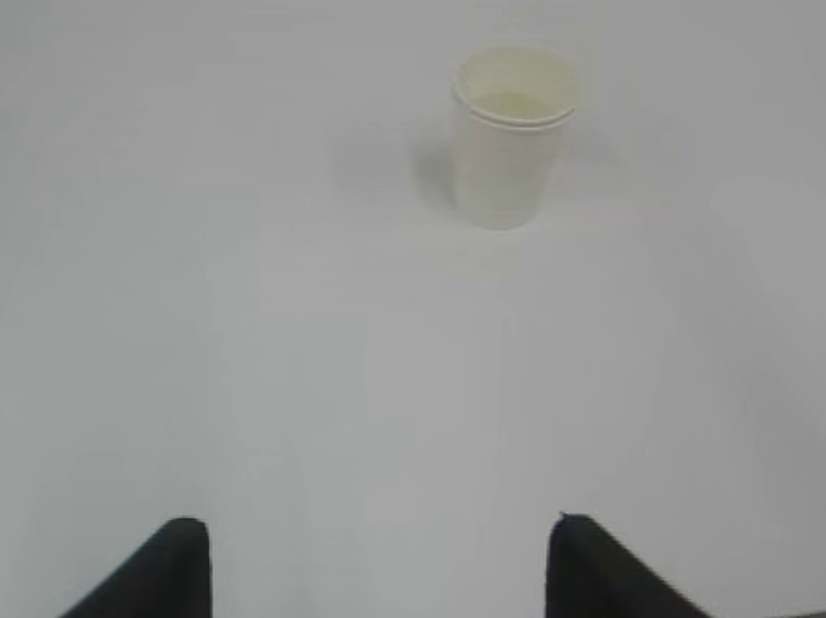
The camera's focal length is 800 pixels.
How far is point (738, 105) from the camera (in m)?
0.56
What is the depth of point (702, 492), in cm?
37.7
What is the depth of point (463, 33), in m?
0.62
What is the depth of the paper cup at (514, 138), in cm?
44.9
